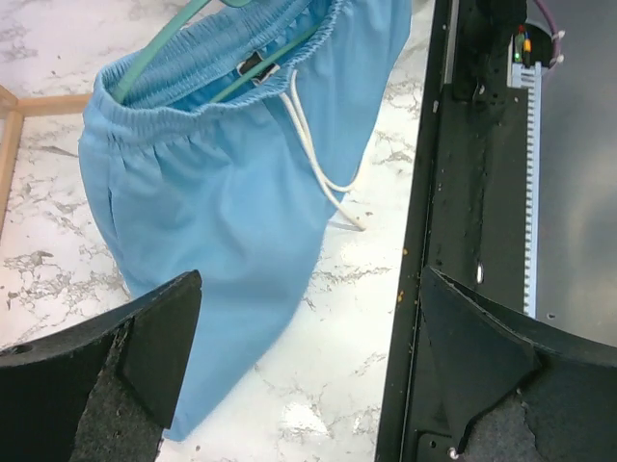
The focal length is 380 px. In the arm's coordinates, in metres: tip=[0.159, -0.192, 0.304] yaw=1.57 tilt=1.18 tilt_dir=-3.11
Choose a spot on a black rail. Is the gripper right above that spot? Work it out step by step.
Black rail: at (454, 192)
Spot straight below the gripper: (332, 326)
Error right in the picture ≈ 0.154 m
Error up in the picture ≈ 0.160 m
Picture right, in the arm's axes = (cos(yaw), sin(yaw)) = (cos(1.57), sin(1.57)) = (0.001, 1.000)
Picture up, in the arm's axes = (-sin(yaw), cos(yaw)) = (-1.000, 0.001)
Move = error right × picture right + error up × picture up = 0.154 × (0.001, 1.000) + 0.160 × (-1.000, 0.001) = (-0.160, 0.154) m
New position = tip + move = (0.159, -0.192) + (-0.160, 0.154) = (-0.001, -0.038) m
Length of the move = √((-0.160)² + 0.154²) = 0.222 m
Lined up (within 0.02 m)? 0.222 ≥ 0.02, so no
